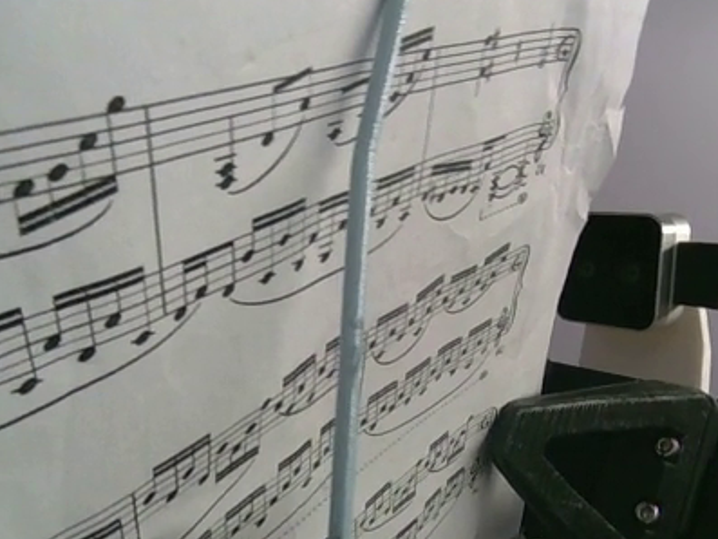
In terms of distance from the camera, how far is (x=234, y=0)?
3.04 inches

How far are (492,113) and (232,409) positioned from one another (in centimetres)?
7.1

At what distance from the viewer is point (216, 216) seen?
86 millimetres

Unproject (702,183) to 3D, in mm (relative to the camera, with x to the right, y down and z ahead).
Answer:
(314, -78, 645)

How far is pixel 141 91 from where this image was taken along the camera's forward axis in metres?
0.07

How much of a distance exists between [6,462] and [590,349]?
0.23 m

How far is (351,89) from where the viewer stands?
0.326 ft

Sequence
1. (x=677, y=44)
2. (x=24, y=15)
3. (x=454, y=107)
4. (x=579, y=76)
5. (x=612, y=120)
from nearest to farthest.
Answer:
(x=24, y=15)
(x=454, y=107)
(x=579, y=76)
(x=612, y=120)
(x=677, y=44)

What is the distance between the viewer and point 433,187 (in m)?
0.13

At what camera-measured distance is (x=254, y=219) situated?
9.2cm

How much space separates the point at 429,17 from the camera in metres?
0.11

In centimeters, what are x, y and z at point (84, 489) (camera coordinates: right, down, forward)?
(-3.3, 2.6, 8.3)

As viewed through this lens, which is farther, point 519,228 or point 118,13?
point 519,228

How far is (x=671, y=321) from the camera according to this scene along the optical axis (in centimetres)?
25.0

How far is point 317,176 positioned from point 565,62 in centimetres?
7.1

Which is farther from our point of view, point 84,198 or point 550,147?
point 550,147

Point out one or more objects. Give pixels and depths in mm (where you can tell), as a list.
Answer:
- thin pale blue retaining wire (360, 340)
- page (64, 248): 71 mm
